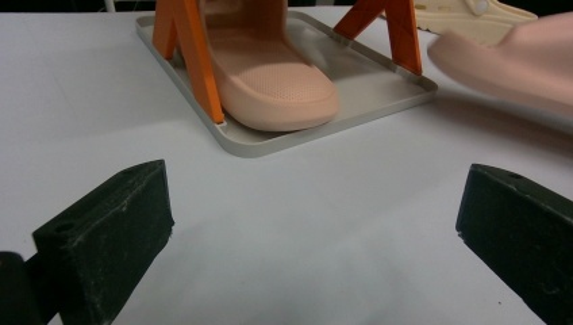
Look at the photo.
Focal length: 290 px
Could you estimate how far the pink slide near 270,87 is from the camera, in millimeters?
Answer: 201 millimeters
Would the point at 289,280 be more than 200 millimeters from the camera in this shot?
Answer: no
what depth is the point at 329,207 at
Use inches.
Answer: 7.0 inches
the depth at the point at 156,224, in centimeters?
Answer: 8.4 centimeters
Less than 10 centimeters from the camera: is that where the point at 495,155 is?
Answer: no
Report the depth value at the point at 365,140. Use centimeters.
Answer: 23.5 centimeters
